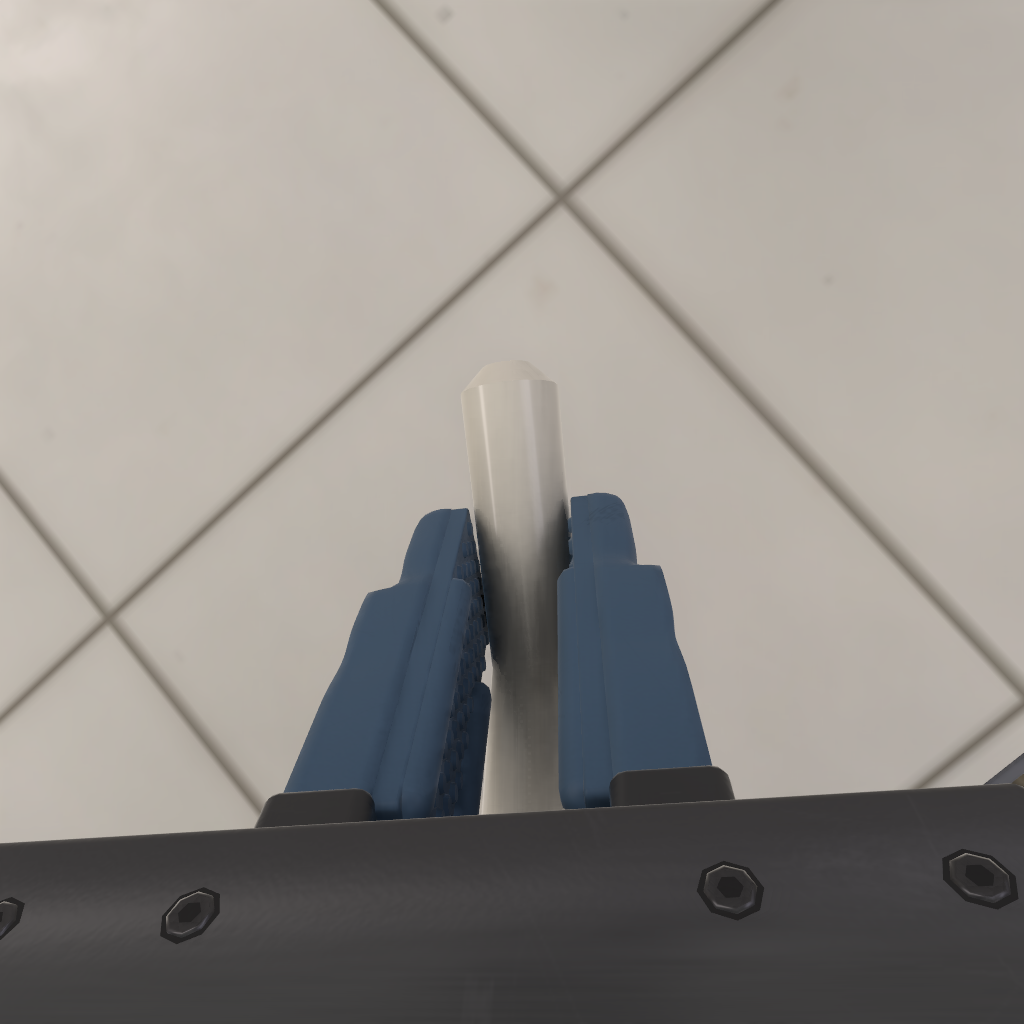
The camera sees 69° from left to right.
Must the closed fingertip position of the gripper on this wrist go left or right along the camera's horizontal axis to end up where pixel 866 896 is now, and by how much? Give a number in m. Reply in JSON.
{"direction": "right", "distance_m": 0.022}

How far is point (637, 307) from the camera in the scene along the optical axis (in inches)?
8.85

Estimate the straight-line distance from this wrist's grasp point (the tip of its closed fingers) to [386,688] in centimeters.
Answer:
6.0

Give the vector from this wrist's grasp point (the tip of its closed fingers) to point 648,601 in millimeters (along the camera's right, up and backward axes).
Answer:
(17, -3, 45)

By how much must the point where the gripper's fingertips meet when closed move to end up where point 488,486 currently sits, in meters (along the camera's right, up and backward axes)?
(-0.008, 0.015, 0.011)

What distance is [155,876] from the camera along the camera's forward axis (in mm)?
64

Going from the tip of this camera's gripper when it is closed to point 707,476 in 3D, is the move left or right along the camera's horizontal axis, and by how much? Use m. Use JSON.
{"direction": "right", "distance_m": 0.055}

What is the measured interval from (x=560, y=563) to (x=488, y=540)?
15mm

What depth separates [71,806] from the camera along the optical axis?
0.246 m

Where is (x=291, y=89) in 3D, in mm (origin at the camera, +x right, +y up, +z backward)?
(-72, 137, -240)

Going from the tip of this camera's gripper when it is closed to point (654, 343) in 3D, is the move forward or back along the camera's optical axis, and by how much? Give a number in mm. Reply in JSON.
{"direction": "forward", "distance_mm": 71}

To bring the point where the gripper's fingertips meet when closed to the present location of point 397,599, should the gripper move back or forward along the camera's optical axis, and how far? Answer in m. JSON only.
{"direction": "back", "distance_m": 0.035}

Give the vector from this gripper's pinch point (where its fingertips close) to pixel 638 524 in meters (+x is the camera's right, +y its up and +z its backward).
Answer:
(0.035, 0.006, -0.071)

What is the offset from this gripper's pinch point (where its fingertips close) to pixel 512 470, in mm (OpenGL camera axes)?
(-3, 18, 13)

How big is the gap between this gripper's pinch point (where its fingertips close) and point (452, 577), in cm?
3.2

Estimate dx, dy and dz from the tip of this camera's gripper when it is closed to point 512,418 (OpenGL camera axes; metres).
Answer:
(-0.003, 0.028, 0.013)

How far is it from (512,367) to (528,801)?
3.21 inches

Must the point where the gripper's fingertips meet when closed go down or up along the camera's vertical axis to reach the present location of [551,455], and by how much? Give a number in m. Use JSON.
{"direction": "up", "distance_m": 0.021}

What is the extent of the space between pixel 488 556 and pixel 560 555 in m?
0.014

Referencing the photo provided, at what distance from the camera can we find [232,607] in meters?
0.240
